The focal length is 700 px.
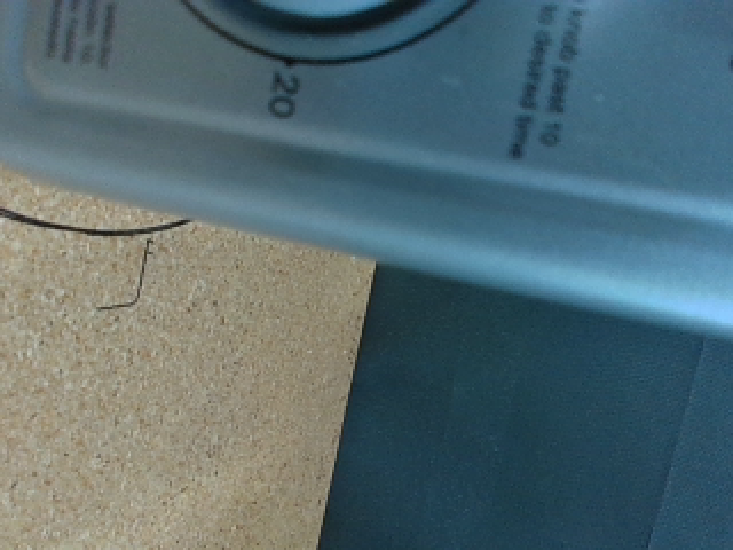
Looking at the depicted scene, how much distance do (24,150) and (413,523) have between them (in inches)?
16.11

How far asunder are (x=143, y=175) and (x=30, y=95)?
16 mm

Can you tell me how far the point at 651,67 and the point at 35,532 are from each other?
226 mm

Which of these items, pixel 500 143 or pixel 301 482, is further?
pixel 301 482

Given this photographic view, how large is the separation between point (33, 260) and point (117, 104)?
0.136 m

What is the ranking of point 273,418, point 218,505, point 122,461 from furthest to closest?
point 273,418 → point 218,505 → point 122,461

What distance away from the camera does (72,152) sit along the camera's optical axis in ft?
0.252

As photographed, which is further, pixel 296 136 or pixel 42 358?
pixel 42 358

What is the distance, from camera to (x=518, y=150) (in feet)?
0.210

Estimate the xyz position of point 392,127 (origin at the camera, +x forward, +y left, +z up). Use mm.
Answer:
(67, -1, 14)

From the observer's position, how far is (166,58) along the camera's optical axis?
7.2cm

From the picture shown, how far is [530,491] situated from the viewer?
415 mm

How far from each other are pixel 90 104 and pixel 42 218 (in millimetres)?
132

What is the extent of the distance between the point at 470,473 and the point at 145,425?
23.2cm

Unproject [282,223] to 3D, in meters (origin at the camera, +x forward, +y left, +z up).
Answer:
(0.071, 0.010, 0.005)

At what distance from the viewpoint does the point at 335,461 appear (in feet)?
1.519

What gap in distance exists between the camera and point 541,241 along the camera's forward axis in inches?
2.52

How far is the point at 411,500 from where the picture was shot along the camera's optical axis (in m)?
0.445

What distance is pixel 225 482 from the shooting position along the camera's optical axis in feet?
1.068

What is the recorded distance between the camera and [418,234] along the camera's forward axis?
6.7cm

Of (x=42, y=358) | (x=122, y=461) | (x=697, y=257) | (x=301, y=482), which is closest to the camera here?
(x=697, y=257)

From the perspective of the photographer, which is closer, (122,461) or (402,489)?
(122,461)

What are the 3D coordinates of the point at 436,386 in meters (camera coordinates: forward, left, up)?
(0.438, -0.037, -0.071)
